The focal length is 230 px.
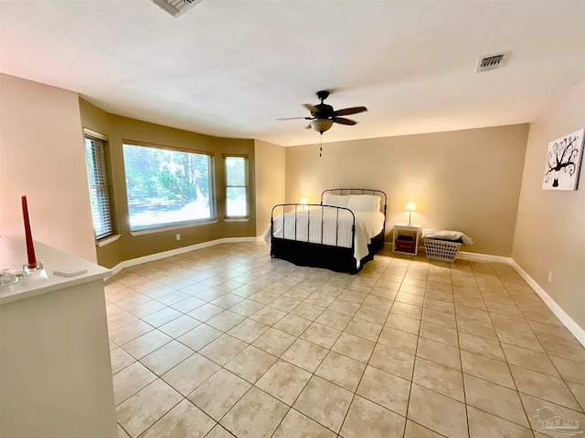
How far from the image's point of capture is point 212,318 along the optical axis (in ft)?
8.13

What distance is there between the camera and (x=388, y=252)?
16.4 feet

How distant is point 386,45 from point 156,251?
4.63 m

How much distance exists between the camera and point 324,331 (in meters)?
2.26

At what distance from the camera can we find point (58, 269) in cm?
106

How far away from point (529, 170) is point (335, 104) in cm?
331

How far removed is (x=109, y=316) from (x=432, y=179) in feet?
18.3

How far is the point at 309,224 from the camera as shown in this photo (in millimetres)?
3949

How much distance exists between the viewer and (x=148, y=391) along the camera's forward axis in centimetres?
160

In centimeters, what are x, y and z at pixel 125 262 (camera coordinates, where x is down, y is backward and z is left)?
(74, -398, 283)

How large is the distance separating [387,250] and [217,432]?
180 inches

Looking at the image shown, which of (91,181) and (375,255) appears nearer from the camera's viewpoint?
(91,181)

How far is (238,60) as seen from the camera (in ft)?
6.69

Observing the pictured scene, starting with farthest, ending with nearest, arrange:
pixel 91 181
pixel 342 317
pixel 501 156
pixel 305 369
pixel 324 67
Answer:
pixel 501 156 > pixel 91 181 > pixel 342 317 > pixel 324 67 > pixel 305 369

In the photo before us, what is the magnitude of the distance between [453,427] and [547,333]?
174cm

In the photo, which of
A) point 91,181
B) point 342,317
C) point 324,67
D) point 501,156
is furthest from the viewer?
point 501,156

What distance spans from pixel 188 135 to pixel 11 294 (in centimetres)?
451

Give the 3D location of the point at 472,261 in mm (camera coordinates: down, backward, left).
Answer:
(787, -4344, -3326)

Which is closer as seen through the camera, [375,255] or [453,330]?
[453,330]

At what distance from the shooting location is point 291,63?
207cm

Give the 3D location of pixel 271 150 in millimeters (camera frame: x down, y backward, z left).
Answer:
(-1758, -5977, 547)

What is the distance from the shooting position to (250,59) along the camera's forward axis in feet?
6.63

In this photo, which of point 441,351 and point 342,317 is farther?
point 342,317
